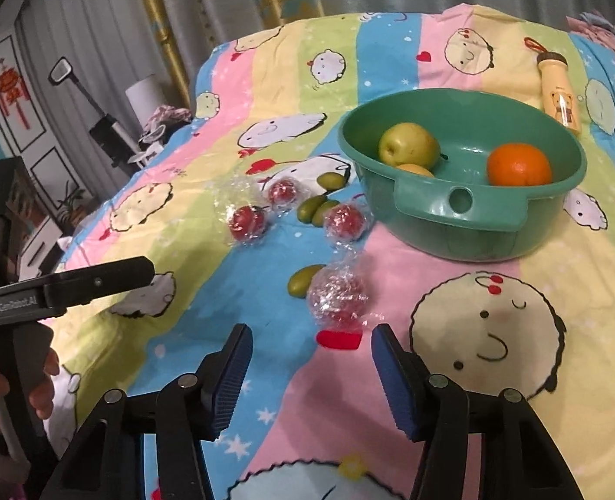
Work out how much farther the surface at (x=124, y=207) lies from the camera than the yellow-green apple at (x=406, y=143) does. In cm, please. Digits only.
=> 19.0
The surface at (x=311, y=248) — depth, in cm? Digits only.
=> 21.8
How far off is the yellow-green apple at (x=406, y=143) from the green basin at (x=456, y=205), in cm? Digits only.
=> 13.3
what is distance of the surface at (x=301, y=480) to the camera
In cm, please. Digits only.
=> 9.7
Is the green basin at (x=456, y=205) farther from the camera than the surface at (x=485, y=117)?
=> no
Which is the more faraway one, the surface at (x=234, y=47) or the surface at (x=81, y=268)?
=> surface at (x=234, y=47)
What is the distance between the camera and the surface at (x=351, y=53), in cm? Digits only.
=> 41.1
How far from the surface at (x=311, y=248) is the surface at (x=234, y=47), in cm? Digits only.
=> 64.2
